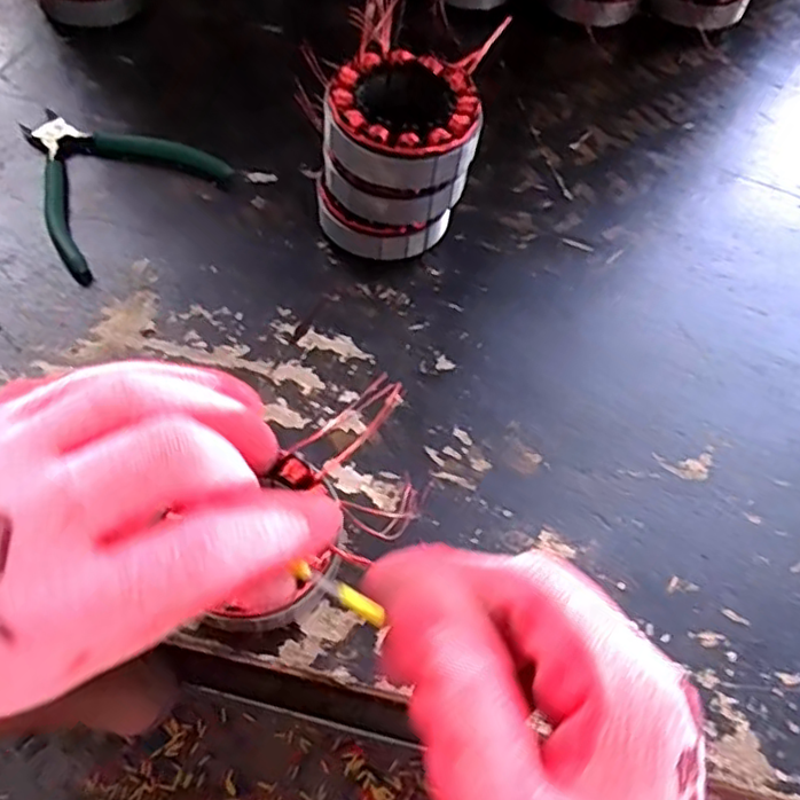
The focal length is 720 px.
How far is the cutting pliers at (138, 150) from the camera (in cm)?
50.2
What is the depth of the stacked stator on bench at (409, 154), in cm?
45.1
